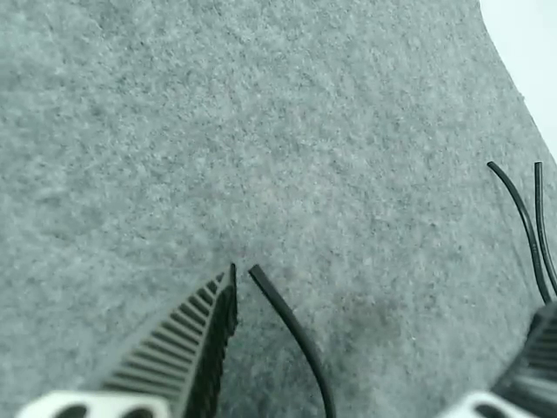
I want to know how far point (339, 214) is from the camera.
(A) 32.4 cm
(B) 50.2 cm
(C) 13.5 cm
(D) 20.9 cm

(D)

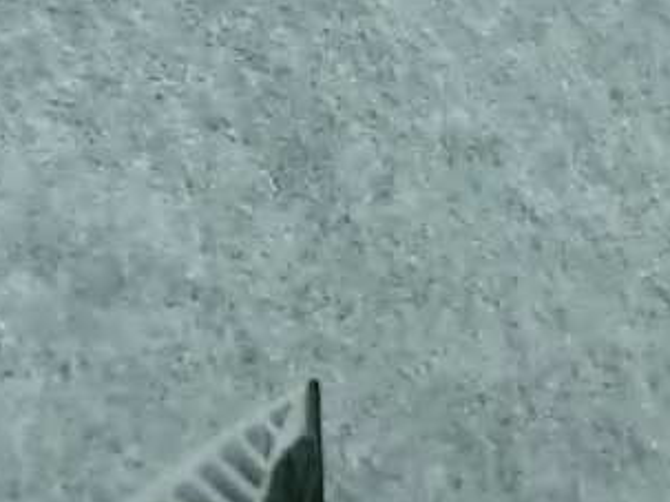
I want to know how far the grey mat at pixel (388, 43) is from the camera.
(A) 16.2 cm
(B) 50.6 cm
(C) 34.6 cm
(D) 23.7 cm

(D)

